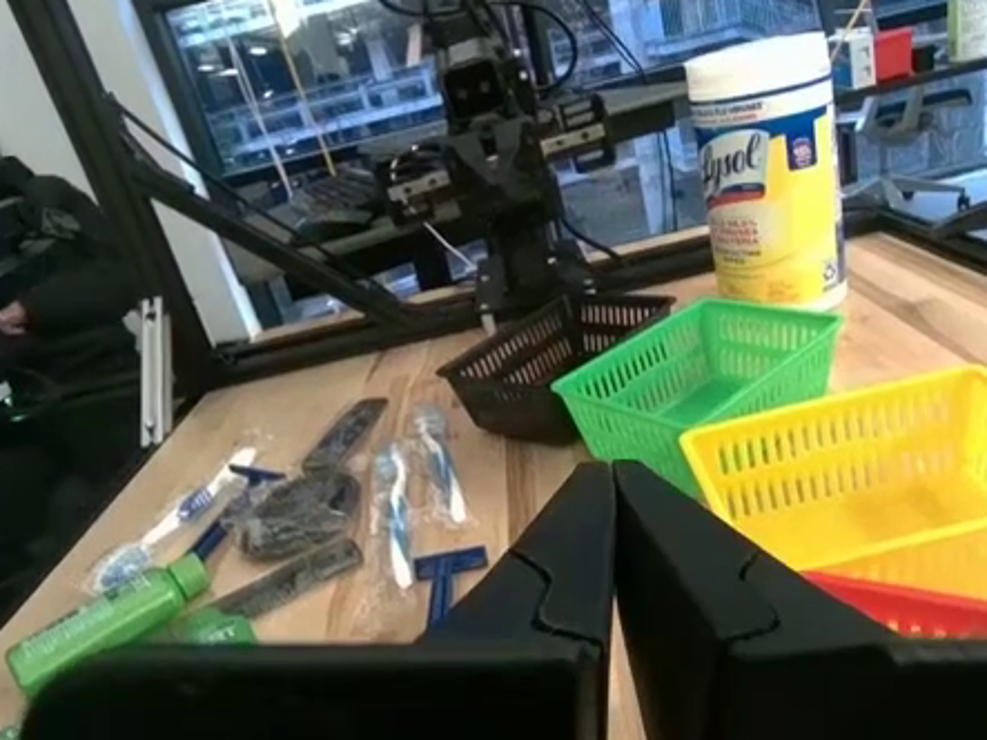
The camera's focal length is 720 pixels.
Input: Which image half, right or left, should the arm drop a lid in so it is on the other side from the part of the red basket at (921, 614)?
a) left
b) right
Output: a)
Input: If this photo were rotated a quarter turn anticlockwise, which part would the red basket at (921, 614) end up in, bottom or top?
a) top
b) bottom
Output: a)
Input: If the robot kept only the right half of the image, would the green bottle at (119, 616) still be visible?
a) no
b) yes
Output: a)
